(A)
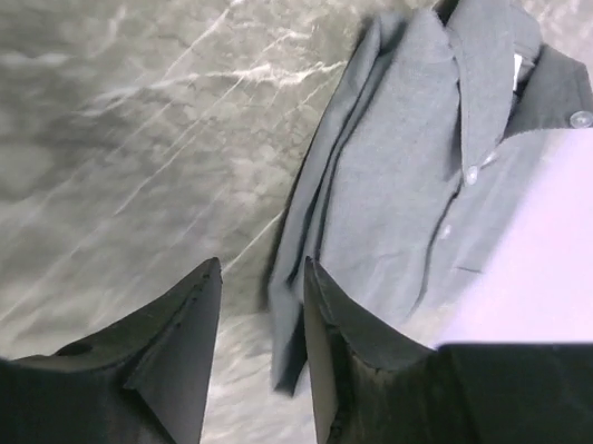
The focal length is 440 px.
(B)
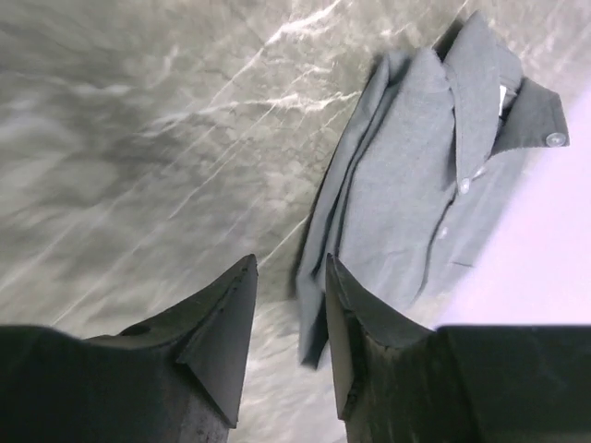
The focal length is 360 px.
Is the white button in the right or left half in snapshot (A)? right
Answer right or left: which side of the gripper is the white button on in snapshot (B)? right
